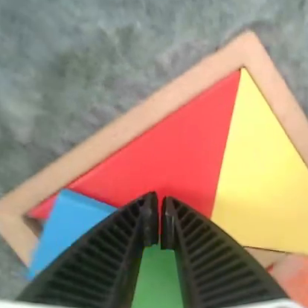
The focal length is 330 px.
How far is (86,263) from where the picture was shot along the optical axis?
0.093 metres

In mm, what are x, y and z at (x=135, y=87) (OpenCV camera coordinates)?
(-7, -26, 134)

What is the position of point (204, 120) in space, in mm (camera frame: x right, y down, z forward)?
(19, -13, 128)

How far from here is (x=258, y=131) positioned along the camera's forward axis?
128 mm

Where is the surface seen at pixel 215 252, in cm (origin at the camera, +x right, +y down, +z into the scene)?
(1.8, 2.8, 9.5)

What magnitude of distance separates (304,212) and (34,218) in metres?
0.107

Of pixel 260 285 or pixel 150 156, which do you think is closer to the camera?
pixel 260 285

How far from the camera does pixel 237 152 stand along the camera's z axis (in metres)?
0.129

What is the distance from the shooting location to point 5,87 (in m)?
0.134

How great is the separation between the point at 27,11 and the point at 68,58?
2.2 centimetres

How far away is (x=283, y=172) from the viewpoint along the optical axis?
0.428ft

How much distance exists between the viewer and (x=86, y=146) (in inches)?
5.07

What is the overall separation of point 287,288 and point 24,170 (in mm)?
118

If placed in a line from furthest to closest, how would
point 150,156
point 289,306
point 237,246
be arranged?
point 150,156, point 237,246, point 289,306

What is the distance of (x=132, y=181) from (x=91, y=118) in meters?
0.030

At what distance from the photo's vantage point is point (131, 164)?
0.129 metres

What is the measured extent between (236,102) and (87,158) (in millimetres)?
61

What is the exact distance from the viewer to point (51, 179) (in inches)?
5.12

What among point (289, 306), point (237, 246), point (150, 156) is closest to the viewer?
point (289, 306)

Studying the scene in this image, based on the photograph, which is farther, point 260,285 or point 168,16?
point 168,16

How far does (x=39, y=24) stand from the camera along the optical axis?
131mm

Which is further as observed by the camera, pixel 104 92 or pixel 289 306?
pixel 104 92

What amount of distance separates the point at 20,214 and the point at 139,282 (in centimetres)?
5.2
